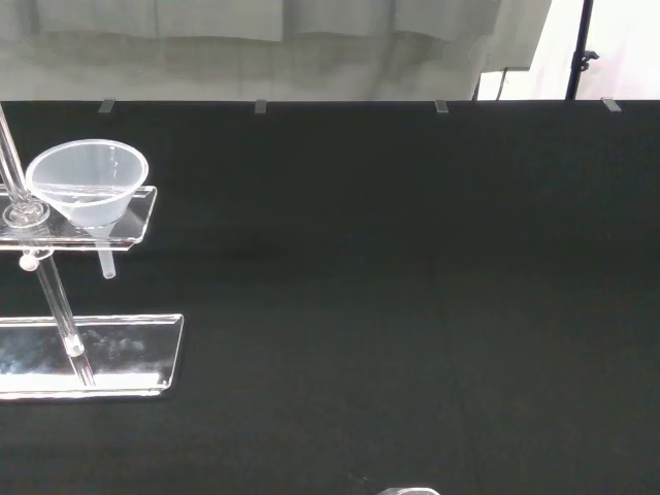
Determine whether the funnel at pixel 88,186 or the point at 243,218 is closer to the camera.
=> The funnel at pixel 88,186.
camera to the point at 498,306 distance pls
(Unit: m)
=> Approx. 0.698 m.
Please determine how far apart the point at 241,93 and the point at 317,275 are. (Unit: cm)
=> Approx. 48.7 cm.
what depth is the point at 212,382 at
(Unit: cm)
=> Approx. 61.1 cm.
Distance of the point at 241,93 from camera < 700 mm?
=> No.
